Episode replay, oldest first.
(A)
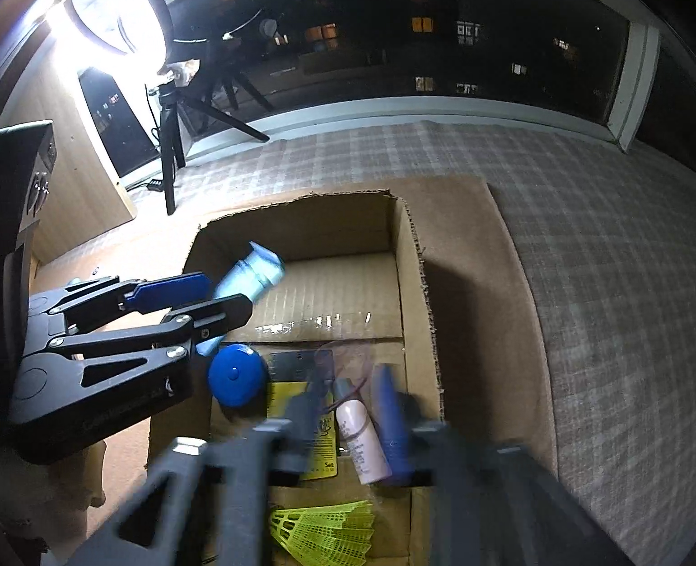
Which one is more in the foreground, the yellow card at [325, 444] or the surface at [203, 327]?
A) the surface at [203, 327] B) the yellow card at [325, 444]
A
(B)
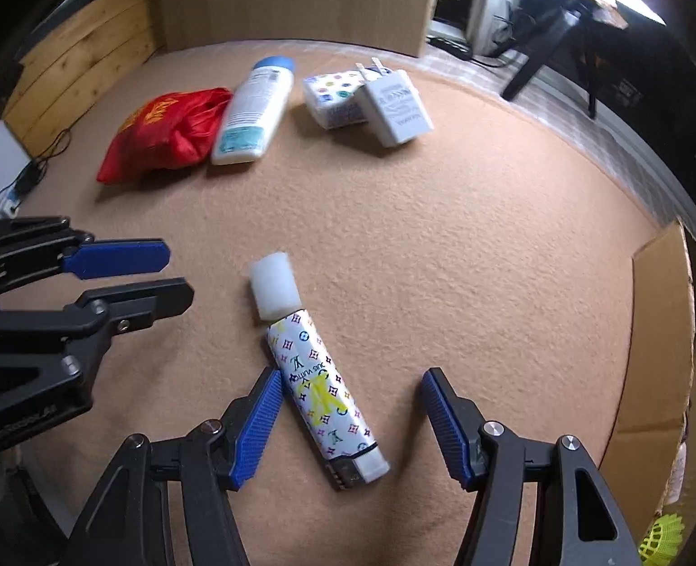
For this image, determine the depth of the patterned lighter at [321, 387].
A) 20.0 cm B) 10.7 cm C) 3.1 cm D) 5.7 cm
B
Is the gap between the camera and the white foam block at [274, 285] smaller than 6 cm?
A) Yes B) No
B
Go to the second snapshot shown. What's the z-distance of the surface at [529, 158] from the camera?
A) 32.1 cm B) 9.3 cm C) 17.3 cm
C
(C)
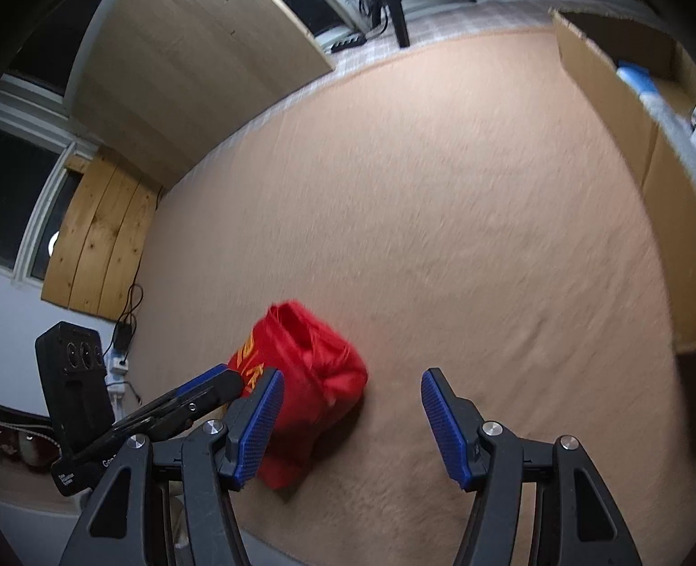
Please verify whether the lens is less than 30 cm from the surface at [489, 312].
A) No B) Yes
B
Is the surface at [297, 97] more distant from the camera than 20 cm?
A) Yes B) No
A
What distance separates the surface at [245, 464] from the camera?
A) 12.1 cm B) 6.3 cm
B
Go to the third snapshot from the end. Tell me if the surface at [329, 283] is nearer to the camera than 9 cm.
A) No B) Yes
A
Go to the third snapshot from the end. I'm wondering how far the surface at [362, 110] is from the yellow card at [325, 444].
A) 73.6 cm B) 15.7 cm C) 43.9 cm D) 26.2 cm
C
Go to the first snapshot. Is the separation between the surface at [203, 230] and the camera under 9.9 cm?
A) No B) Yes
A
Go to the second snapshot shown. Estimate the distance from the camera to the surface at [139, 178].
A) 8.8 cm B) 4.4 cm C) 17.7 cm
C
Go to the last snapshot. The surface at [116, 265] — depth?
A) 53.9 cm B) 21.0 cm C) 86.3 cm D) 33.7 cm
A
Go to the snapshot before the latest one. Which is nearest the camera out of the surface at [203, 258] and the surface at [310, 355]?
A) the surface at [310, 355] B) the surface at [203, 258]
A
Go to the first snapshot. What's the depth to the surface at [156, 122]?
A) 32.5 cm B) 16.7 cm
A
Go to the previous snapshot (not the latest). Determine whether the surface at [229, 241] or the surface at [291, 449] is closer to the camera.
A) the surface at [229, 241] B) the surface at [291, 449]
B
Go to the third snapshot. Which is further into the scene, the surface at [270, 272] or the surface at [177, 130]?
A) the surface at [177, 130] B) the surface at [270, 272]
A
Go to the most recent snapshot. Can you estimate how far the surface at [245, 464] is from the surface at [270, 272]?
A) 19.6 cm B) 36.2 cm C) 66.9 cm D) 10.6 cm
A
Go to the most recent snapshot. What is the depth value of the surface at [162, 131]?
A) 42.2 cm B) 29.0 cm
A
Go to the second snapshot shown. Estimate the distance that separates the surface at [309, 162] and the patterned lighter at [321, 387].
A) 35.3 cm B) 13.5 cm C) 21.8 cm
B
